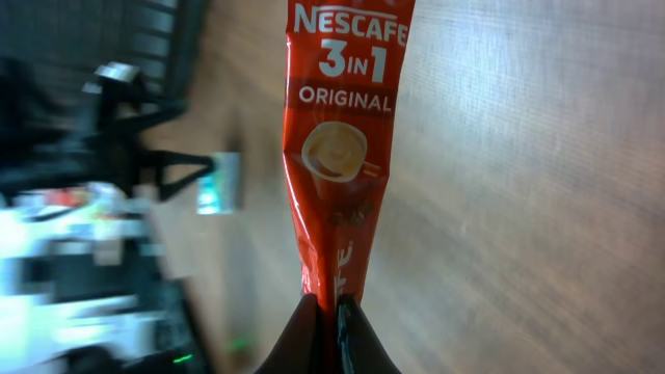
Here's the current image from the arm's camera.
3D distance between pixel 482,167 and pixel 342,325 (m): 0.134
Euclidean pixel 484,269–pixel 318,288 (m): 0.125
viewer distance to pixel 322,292 (m): 0.082
pixel 451,274 depth (m): 0.188
lens-to-pixel 219,256 distance (m): 0.439
Euclidean pixel 219,256–pixel 322,292 (m): 0.390
